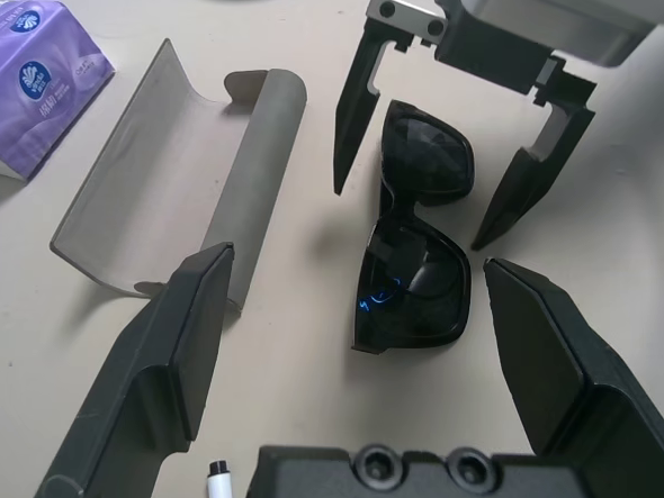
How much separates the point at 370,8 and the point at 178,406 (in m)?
0.168

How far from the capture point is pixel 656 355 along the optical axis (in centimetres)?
19.4

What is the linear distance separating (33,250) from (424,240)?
10.14 inches

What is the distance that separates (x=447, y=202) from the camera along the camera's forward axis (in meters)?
0.252

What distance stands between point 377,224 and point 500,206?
0.199 ft

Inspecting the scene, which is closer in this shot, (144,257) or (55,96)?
(144,257)

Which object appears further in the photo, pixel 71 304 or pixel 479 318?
pixel 71 304

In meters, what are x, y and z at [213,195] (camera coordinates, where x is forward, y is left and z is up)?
(0.288, 0.078, 0.035)

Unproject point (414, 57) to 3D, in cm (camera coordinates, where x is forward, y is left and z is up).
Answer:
(31.4, -5.9, 13.7)

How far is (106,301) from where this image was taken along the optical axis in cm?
26.1

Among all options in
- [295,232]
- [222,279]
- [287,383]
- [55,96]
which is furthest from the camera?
[55,96]

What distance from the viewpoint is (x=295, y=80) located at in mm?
291

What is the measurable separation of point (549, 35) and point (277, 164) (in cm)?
17.9

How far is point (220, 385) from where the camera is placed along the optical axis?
0.732ft

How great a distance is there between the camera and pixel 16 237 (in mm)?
301

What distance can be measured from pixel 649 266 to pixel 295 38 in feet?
0.945

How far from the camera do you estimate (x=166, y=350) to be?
0.262 ft

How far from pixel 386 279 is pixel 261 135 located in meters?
0.121

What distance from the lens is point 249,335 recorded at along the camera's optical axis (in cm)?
23.4

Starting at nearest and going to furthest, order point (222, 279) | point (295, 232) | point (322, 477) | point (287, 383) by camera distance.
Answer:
point (322, 477)
point (222, 279)
point (287, 383)
point (295, 232)

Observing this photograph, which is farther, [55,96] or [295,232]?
[55,96]

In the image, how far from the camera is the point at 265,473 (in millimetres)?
59

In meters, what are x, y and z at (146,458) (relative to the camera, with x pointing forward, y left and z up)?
(0.079, 0.034, -0.038)
